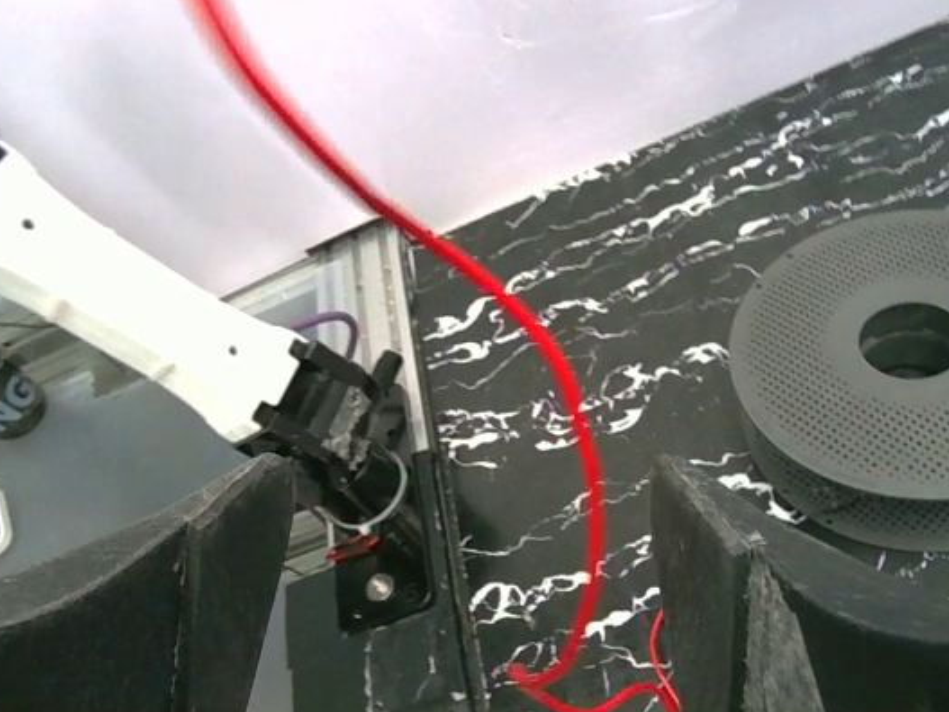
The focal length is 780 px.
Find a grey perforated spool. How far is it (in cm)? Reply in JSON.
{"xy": [933, 334], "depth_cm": 44.9}
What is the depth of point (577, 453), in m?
0.545
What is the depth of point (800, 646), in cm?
7.7
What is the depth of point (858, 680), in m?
0.065
